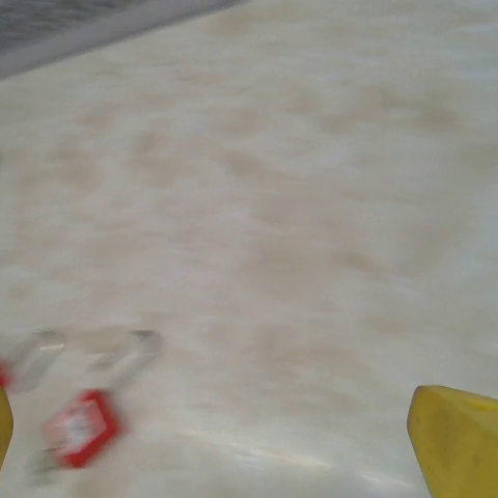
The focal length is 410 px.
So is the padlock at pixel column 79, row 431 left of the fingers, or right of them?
left
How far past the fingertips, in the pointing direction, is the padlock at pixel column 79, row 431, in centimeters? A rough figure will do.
14 centimeters
